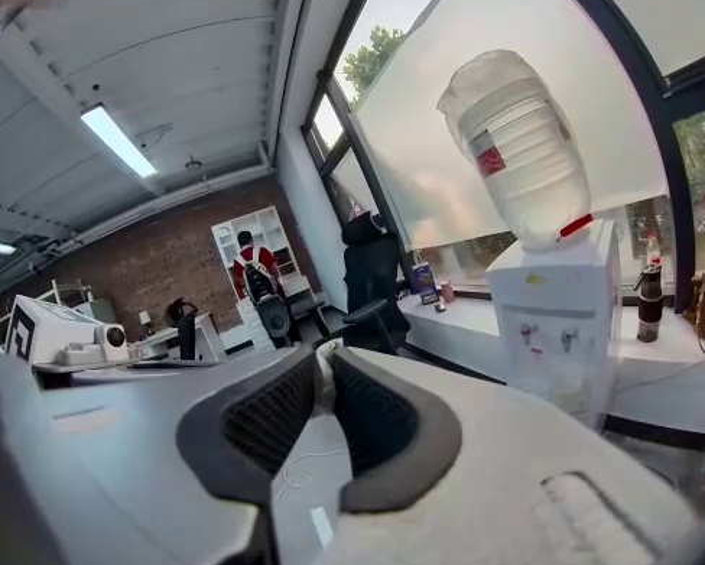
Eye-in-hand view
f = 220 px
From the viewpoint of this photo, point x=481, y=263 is 1328 millimeters away.
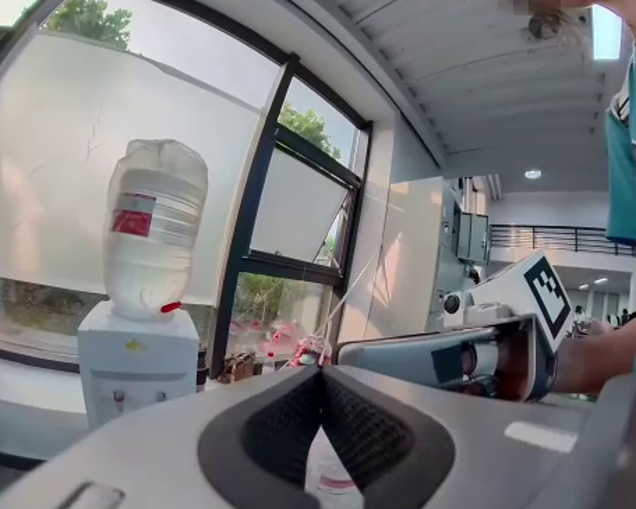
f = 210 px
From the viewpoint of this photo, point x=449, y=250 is 1395 millimeters away.
